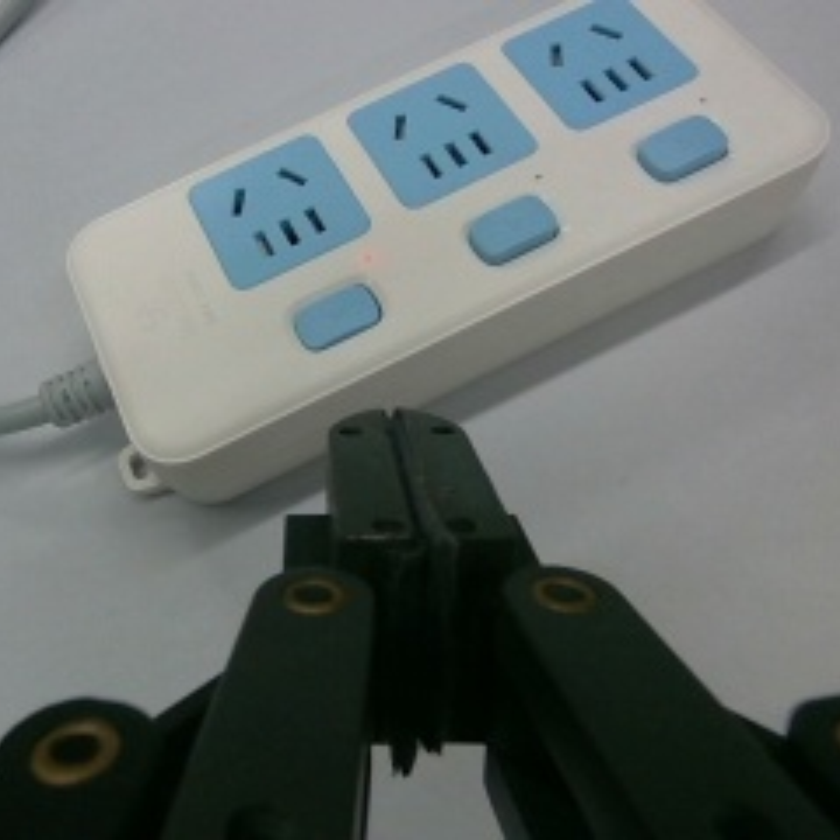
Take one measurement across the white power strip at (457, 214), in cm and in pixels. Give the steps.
Physical span ≈ 16.6 cm
Endpoints: (110, 384), (767, 63)
Span in pixels = sqrt((767 - 110)^2 + (384 - 63)^2) = 731 px
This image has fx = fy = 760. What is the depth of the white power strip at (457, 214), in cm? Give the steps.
Distance = focal length * physical span / span in pixels = 760 * 16.6 / 731 = 17.3 cm
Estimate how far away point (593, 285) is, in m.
0.17
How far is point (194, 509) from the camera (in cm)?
18.1
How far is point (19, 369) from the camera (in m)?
0.20
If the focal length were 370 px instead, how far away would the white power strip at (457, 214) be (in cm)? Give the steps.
Distance = focal length * physical span / span in pixels = 370 * 16.6 / 731 = 8.4 cm
